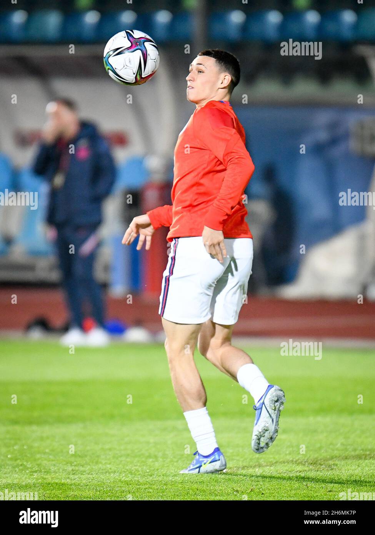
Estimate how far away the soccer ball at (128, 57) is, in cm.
473.0
